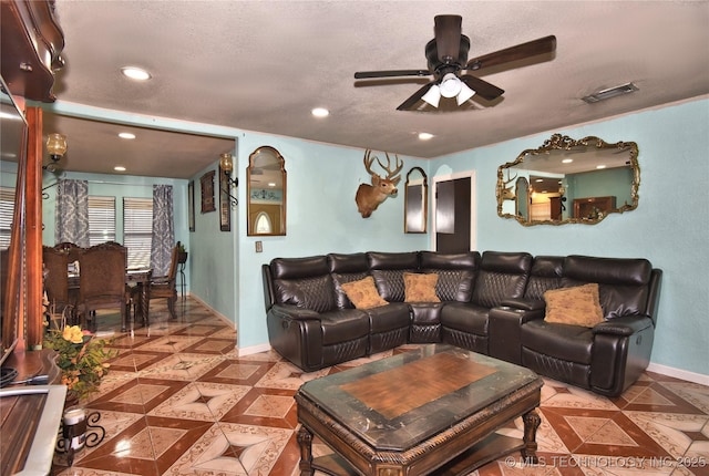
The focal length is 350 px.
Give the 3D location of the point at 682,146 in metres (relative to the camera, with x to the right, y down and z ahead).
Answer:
(2.89, -0.80, 3.11)

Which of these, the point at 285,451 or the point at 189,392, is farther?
the point at 189,392

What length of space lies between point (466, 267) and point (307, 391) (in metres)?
3.11

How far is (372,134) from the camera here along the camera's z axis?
401 cm

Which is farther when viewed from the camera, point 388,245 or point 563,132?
point 388,245

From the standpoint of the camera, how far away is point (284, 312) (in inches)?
134

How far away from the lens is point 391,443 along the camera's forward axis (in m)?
1.42

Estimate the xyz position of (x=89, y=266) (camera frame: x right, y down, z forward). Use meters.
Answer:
(-3.34, 0.36, 4.46)

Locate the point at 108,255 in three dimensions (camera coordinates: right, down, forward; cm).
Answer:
(-319, 22, 459)

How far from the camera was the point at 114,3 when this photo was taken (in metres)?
1.66

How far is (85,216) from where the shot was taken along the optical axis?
250 inches

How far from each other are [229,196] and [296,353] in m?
2.06

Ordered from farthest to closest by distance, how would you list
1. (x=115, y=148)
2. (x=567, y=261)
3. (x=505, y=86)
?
(x=115, y=148) > (x=567, y=261) > (x=505, y=86)

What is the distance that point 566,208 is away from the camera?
3875 millimetres

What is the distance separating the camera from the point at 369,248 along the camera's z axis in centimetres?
495

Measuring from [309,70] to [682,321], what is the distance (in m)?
3.79

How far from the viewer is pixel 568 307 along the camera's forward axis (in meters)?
3.28

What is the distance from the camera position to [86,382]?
224 centimetres

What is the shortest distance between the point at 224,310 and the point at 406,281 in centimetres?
275

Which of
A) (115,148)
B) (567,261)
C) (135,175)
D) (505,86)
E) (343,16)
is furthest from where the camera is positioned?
(135,175)

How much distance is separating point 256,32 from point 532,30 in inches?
59.0

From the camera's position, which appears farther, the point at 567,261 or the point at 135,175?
the point at 135,175

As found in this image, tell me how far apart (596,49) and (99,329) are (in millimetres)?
6171
